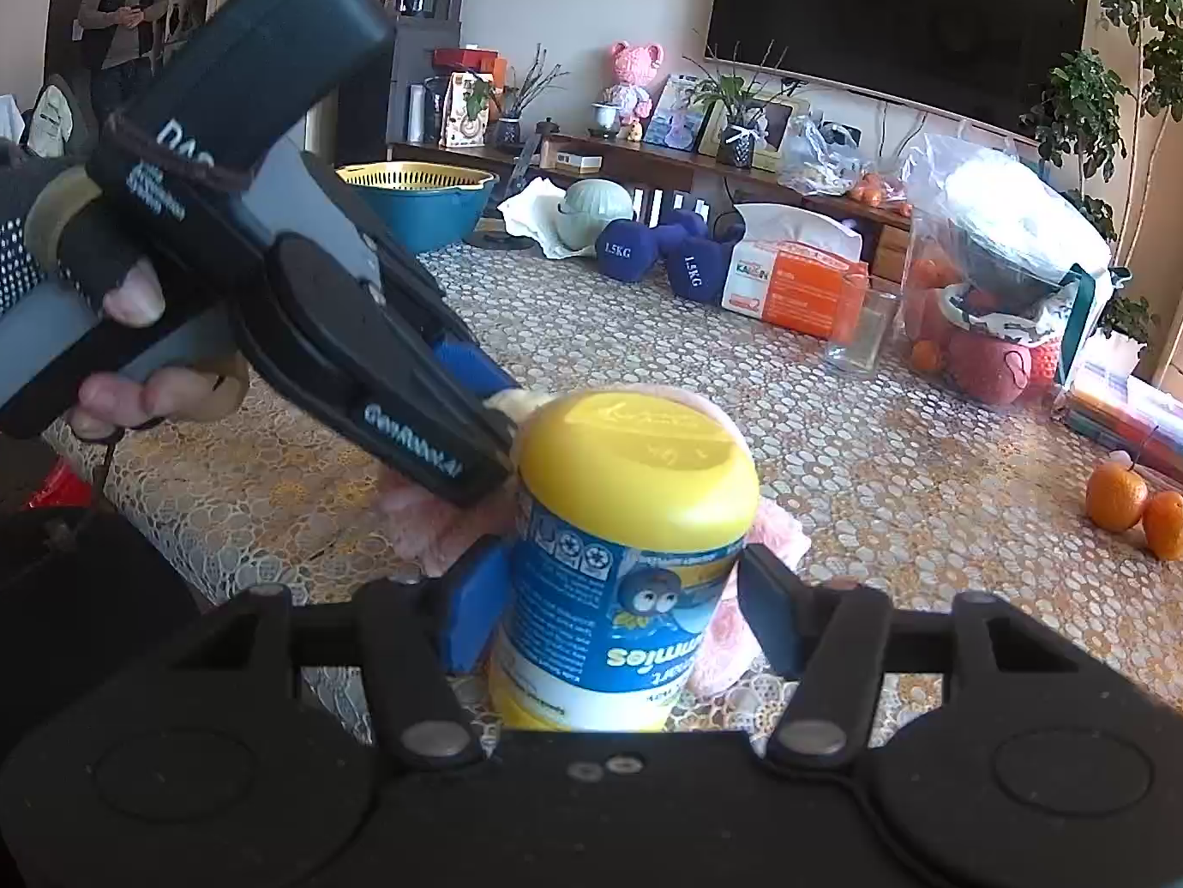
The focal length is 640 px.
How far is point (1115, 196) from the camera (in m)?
1.295
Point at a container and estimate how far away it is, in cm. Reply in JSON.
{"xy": [637, 492], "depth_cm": 11.6}
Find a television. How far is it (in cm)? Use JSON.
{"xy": [927, 7], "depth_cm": 145.2}
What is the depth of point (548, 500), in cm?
12.1
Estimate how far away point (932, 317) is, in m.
0.541
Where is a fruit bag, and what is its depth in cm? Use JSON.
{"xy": [1008, 282], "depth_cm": 47.1}
